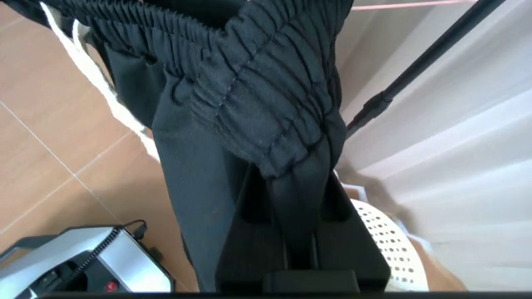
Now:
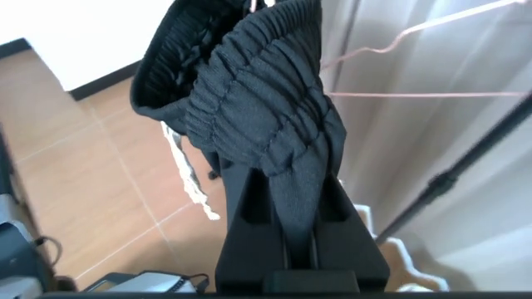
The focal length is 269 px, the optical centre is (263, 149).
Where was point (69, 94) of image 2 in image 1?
out of view
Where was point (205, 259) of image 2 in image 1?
[141, 204]
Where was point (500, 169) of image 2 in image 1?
[420, 85]
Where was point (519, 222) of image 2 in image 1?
[429, 132]
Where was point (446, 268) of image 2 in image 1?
[367, 178]
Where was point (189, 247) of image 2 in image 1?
[118, 193]
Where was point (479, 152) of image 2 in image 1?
[420, 67]
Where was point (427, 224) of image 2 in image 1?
[353, 142]
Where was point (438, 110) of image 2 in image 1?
[371, 26]
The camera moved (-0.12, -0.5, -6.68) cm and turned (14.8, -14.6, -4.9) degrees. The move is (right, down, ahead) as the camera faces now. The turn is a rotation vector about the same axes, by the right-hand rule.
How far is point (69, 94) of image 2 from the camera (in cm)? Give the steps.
In image 1: out of view, so can't triangulate
Depth ≈ 174.1 cm
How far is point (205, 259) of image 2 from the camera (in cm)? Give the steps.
In image 1: (141, 204)
Lens distortion: small
Without the rotation = (141, 204) rotated by (-14.8, 14.6, 4.9) degrees = (203, 266)
Shift in y = 266 − 259 = 7 px, too small to triangulate
Depth ≈ 120.2 cm
